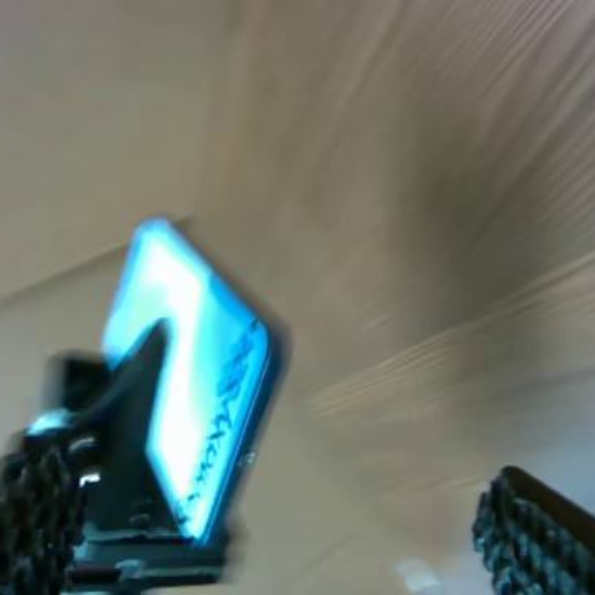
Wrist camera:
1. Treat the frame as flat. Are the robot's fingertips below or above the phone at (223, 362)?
Below.
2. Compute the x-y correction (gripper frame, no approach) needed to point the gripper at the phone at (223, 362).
2.3 cm to the left and 2.1 cm down.
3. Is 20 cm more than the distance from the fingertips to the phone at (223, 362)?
Yes.
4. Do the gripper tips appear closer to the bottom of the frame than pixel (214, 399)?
Yes.
